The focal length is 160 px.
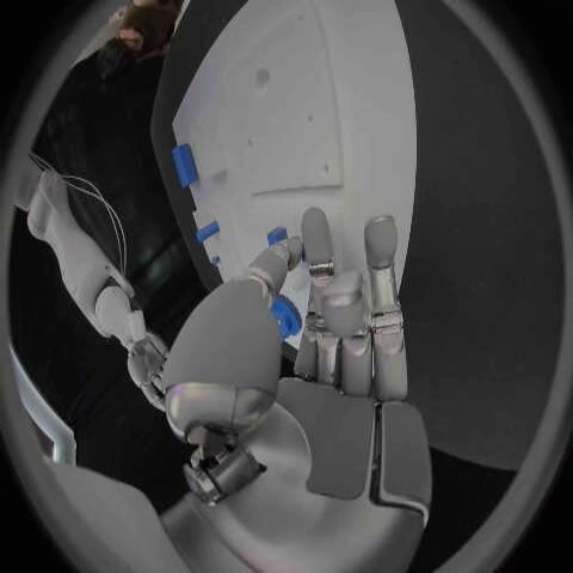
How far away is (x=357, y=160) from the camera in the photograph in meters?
0.089

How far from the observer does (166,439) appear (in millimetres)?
555

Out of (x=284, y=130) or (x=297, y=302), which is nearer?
(x=284, y=130)

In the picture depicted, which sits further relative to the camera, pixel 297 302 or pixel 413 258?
pixel 297 302

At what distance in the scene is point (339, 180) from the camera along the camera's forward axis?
9.9cm

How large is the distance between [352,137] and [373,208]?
0.133ft

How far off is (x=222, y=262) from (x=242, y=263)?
0.258 feet

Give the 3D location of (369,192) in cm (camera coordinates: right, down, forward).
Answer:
(5.5, -5.1, 9.5)

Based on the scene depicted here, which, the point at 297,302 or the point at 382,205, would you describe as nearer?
the point at 382,205

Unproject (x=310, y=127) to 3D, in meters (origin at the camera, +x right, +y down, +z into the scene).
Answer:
(0.016, -0.088, 0.091)

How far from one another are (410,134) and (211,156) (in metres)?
0.210

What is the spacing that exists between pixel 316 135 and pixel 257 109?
0.200 ft

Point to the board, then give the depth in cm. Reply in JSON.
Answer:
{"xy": [310, 119], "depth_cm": 8.9}

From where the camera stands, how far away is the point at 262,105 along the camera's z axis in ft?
0.334

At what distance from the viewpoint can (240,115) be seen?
0.388ft

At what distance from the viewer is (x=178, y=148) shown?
0.192 meters

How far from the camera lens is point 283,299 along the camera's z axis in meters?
0.214

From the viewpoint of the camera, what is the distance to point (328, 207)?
0.373 feet
